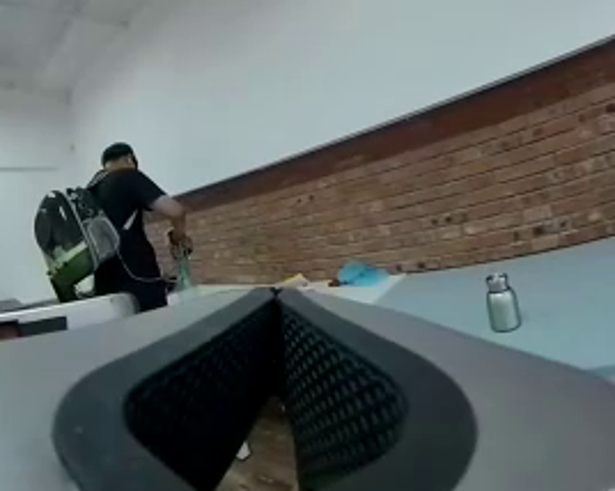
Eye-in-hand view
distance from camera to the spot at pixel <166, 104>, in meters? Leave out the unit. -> 2.15
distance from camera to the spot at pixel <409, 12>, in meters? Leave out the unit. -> 1.11
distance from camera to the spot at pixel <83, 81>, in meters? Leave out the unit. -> 3.03
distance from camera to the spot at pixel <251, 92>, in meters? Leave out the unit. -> 1.67
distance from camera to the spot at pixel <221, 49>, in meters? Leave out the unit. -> 1.73
